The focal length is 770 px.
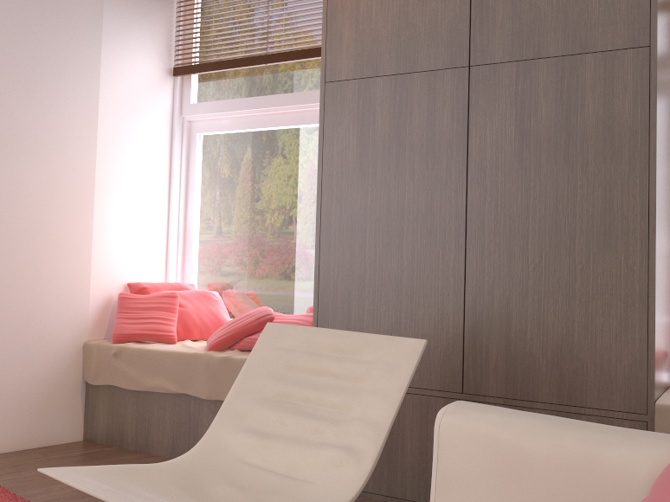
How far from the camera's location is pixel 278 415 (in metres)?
2.47

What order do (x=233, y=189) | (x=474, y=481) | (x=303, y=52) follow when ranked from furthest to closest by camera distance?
1. (x=233, y=189)
2. (x=303, y=52)
3. (x=474, y=481)

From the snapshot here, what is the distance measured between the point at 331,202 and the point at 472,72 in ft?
2.71

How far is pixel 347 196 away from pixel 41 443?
206 cm

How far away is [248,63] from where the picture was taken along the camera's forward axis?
4.36 m

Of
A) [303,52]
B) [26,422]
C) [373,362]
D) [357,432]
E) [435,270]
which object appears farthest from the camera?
[303,52]

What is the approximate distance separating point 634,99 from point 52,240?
112 inches

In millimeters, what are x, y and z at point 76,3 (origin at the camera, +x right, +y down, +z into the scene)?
(-1385, -1325, 4042)

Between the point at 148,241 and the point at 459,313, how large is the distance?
84.8 inches

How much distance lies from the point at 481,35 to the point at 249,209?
1.90 metres

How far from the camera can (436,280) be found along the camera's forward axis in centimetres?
315

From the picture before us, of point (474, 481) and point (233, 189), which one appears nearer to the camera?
point (474, 481)

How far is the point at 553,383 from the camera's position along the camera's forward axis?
2.91 m

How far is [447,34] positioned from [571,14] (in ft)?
1.64

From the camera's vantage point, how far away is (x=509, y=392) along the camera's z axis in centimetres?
299

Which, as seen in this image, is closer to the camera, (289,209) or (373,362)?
(373,362)

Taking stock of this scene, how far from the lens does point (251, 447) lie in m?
2.44

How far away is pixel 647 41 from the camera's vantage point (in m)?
2.78

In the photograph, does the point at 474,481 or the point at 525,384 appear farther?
the point at 525,384

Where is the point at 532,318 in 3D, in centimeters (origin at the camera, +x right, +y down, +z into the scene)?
(75, 26, 296)

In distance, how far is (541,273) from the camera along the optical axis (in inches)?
116

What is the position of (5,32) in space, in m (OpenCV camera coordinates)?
(-1.64, -1.09, 3.76)

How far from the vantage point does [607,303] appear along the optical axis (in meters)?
2.83
